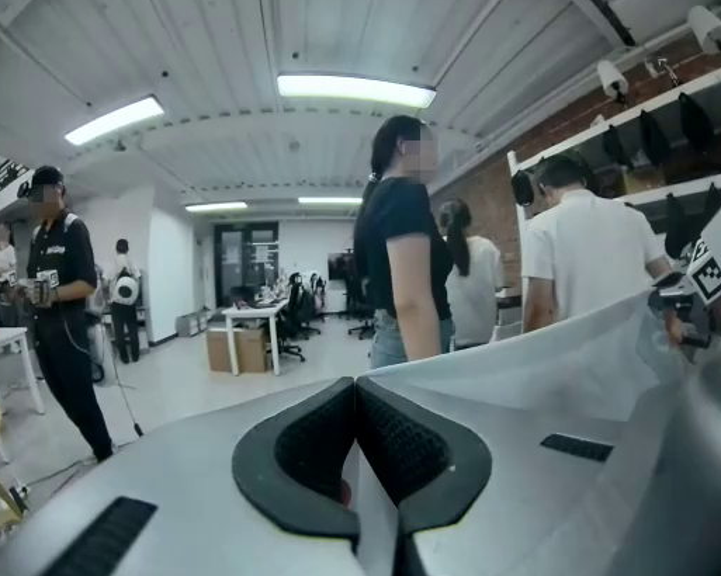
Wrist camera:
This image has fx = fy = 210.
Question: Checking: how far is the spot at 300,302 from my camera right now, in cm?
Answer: Approximately 265.8cm

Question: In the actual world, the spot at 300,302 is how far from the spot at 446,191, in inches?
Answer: Approximately 111.9in

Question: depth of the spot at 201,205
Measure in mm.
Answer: Approximately 3027mm

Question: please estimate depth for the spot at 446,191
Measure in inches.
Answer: Approximately 124.2in

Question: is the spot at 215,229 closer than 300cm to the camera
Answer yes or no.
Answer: No

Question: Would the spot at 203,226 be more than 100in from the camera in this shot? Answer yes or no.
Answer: Yes

